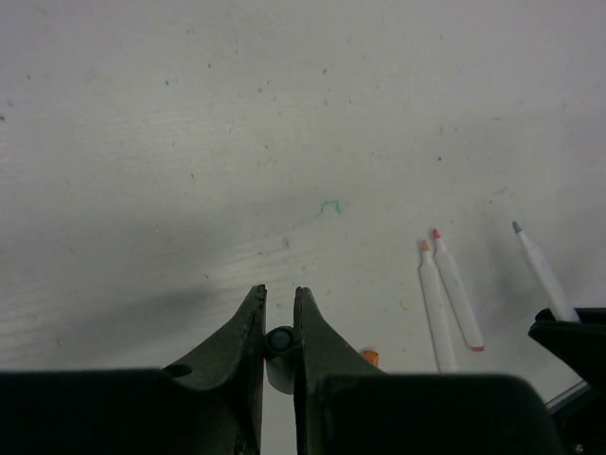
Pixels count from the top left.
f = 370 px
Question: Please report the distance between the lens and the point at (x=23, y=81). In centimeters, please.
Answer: The point at (x=23, y=81) sits about 15.8 centimeters away.

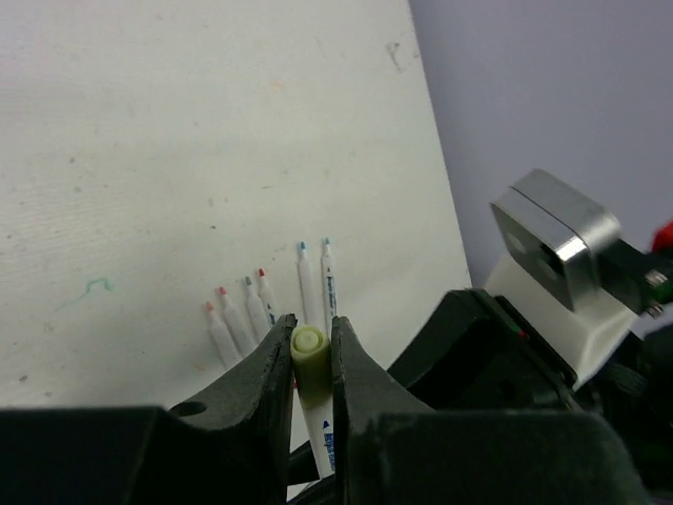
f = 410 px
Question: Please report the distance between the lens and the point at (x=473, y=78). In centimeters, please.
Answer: The point at (x=473, y=78) sits about 66.7 centimeters away.

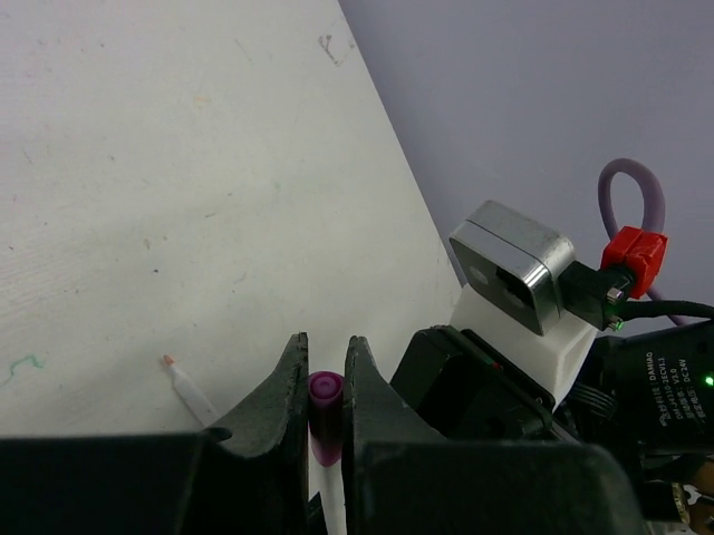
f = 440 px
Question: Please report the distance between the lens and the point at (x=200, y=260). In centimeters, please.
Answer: The point at (x=200, y=260) sits about 34.1 centimeters away.

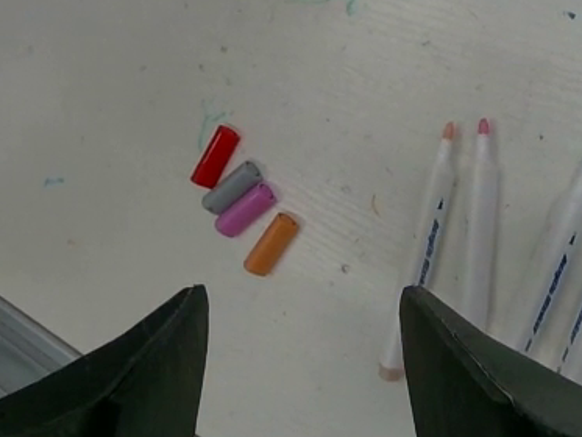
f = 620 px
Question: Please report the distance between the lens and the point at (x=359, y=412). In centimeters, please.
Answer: The point at (x=359, y=412) sits about 27.9 centimeters away.

